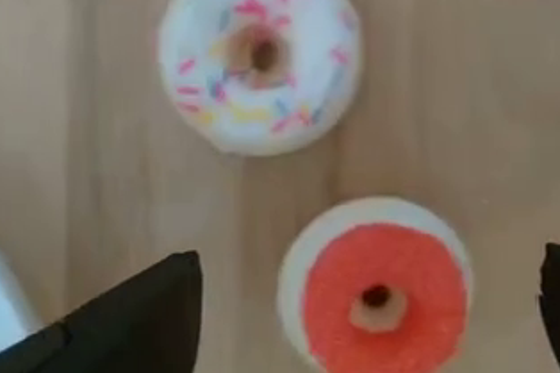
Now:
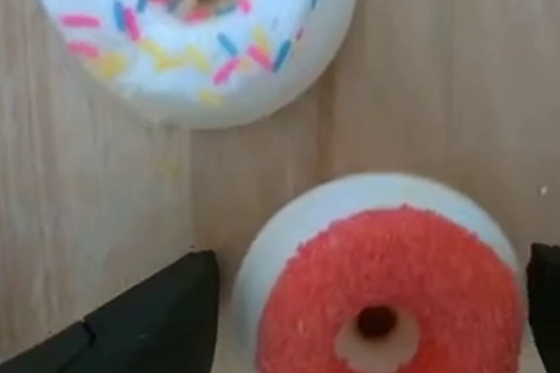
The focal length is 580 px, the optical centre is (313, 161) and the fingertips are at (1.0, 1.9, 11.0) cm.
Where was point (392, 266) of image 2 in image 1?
[387, 261]
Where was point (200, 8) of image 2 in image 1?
[260, 77]
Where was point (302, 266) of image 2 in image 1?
[327, 260]
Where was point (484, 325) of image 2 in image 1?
[446, 300]
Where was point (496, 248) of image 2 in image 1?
[451, 248]
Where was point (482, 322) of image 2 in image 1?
[445, 297]
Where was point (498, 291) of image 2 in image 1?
[456, 277]
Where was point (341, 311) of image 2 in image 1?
[354, 289]
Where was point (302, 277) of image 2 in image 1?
[327, 267]
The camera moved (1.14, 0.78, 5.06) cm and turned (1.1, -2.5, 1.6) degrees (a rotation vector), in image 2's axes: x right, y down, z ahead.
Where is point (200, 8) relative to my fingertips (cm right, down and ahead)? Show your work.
Same point in image 1: (260, 77)
Lens distortion: small
Corrected for the turn = (260, 77) rotated by (-1.1, 2.5, -1.6) degrees = (283, 90)
Disparity in x = 283 - 200 = 83 px
Pixels from centre = 283 - 313 = -30 px
Depth = (focal length * move right - pixels from centre * move ahead) / disparity = (580 * 1.14 - (-30) * 5.06) / 83 = (661.2 - (-151.8)) / 83 = 813 / 83 = 9.8 cm
Right of the camera = (x - centre x) * depth / focal length = (200 - 313) * 9.8 / 580 = -1.9 cm
Down from the camera = (y - centre y) * depth / focal length = (8 - 161) * 9.8 / 580 = -2.6 cm
From the fingertips = (right, down, depth) - fingertips = (-1.9, -2.6, 9.8) - (1.0, 1.9, 11.0) = (-2.9, -4.5, -1.2) cm
Would closing now pinch that exact spot? no
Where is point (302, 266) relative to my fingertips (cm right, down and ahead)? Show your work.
Same point in image 1: (327, 260)
Lens distortion: small
Corrected for the turn = (327, 260) rotated by (-1.1, 2.5, -1.6) degrees = (355, 271)
Disparity in x = 355 - 302 = 53 px
Pixels from centre = 355 - 313 = 42 px
Depth = (focal length * move right - pixels from centre * move ahead) / disparity = (580 * 1.14 - 42 * 5.06) / 53 = (661.2 - 212.52) / 53 = 448.68 / 53 = 8.5 cm
Right of the camera = (x - centre x) * depth / focal length = (302 - 313) * 8.5 / 580 = -0.2 cm
Down from the camera = (y - centre y) * depth / focal length = (266 - 161) * 8.5 / 580 = 1.5 cm
From the fingertips = (right, down, depth) - fingertips = (-0.2, 1.5, 8.5) - (1.0, 1.9, 11.0) = (-1.2, -0.4, -2.5) cm
Would closing now pinch that exact spot? maybe
